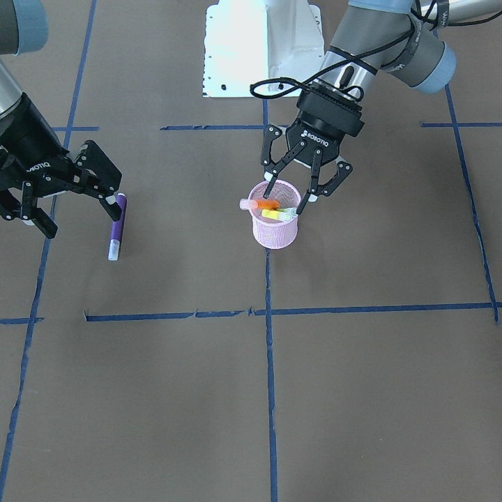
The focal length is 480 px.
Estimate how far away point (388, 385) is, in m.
0.792
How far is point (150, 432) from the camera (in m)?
0.750
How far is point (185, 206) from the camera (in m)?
0.916
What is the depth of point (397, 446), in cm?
75.4
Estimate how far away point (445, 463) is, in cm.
74.9
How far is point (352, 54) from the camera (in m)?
0.628
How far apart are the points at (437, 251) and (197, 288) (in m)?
0.444
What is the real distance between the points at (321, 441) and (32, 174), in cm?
54.9
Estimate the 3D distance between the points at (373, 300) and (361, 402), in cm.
17.6
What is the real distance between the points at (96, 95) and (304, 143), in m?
0.573
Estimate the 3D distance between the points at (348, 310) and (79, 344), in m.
0.458
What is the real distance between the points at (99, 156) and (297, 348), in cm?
43.7
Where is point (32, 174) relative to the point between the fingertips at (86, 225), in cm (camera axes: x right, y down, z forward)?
-2.8, -5.3, -7.4
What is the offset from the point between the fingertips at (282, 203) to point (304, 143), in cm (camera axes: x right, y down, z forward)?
3.4, -8.1, -4.7
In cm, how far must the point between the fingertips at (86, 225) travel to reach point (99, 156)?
10.9
